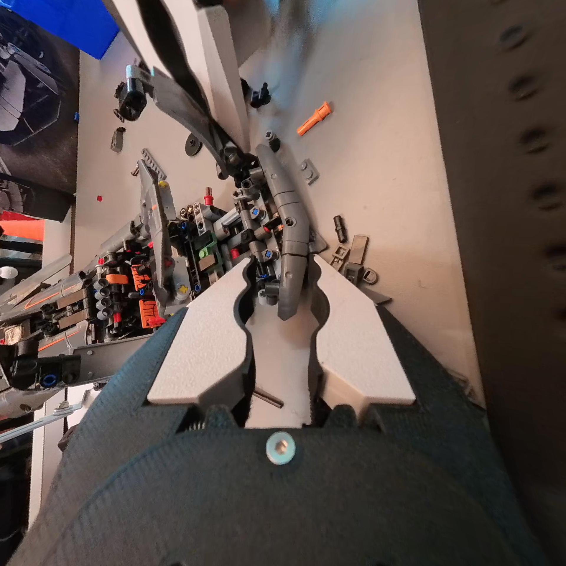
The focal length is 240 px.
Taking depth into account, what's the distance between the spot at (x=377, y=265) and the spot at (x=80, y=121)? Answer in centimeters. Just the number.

55.9

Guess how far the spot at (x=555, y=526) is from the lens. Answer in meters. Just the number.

0.080

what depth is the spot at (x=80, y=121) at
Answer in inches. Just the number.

16.1

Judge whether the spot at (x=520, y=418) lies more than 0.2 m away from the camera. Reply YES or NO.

NO.

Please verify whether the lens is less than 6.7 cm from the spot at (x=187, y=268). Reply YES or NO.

NO.

